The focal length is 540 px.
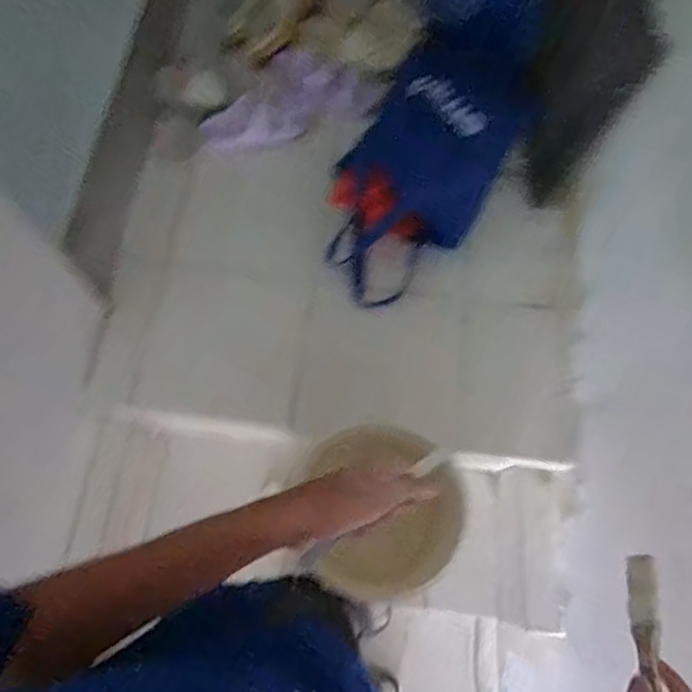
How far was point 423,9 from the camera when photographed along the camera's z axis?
120.6 cm

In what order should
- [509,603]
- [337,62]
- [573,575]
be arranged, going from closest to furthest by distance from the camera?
[573,575] < [509,603] < [337,62]

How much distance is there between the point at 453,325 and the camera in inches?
43.72

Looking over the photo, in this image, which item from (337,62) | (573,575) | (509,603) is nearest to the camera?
(573,575)

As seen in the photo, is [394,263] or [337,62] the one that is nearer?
[394,263]

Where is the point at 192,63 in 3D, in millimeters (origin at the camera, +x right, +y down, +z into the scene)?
(-360, -664, 1276)

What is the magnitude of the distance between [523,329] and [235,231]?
746 millimetres

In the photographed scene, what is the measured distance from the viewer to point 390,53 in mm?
1249

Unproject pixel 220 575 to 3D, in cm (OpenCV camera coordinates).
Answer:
(-9.0, 16.6, 39.2)

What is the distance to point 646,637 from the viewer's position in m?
0.462

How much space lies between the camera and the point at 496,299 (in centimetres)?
109.0

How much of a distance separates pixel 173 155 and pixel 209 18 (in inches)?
13.61

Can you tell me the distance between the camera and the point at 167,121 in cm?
126.8

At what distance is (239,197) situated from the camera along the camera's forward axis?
4.460ft

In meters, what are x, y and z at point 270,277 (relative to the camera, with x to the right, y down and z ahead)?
(-0.199, -0.179, 1.427)

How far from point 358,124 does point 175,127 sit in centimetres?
43.5

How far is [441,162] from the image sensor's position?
1107 mm

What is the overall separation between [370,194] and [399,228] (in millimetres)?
89

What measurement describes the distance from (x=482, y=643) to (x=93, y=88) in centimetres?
148.7

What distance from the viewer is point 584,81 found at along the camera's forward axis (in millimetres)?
1017

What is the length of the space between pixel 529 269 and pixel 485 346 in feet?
0.568

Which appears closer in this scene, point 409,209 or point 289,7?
point 409,209
